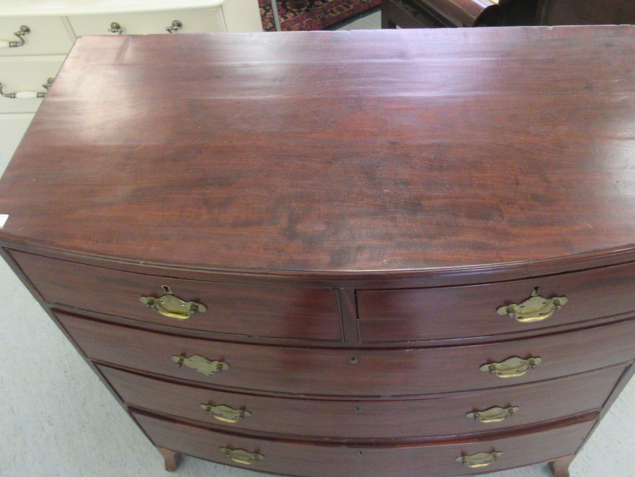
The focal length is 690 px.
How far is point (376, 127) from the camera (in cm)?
105.6
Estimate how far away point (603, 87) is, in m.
1.103
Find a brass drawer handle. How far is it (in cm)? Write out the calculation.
Location: (533, 308)
Edge pixels: (498, 314), (568, 300)
Size in the image = √((568 - 498)² + (314 - 300)²) = 71 px
Real size ≈ 10.1 cm
Depth = focal length · real size / size in the image = 690 · 10.1 / 71 = 98.2 cm
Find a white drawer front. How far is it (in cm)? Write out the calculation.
Location: (149, 22)
Edge pixels: (72, 24), (221, 21)
Size in the image = √((221 - 72)² + (24 - 21)²) = 149 px
Real size ≈ 37.0 cm
Depth = focal length · real size / size in the image = 690 · 37.0 / 149 = 171.3 cm
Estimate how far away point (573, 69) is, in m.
1.137
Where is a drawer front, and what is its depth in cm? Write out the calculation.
Location: (361, 365)
Edge pixels: (84, 351), (632, 355)
Size in the image = √((632 - 84)² + (355 - 351)²) = 548 px
Real size ≈ 86.8 cm
Depth = focal length · real size / size in the image = 690 · 86.8 / 548 = 109.3 cm
